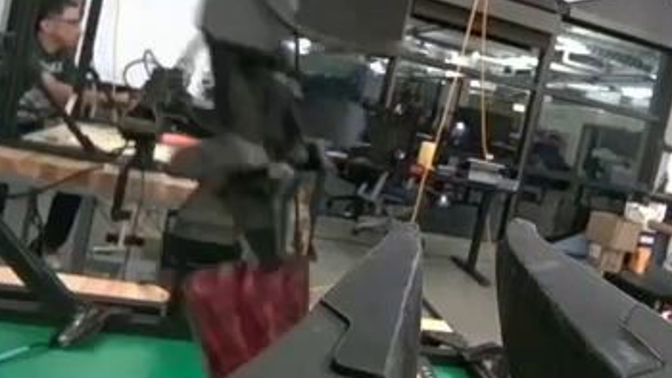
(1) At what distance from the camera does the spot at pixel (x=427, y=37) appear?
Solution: About 451.7 cm from the camera.
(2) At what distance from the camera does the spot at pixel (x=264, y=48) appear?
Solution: About 43.8 cm from the camera.
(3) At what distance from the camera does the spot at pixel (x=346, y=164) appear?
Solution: About 369.6 cm from the camera.
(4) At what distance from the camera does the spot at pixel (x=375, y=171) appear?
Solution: About 369.8 cm from the camera.
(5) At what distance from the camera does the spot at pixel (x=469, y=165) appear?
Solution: About 384.6 cm from the camera.
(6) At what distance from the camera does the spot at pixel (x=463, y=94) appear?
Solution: About 460.9 cm from the camera.
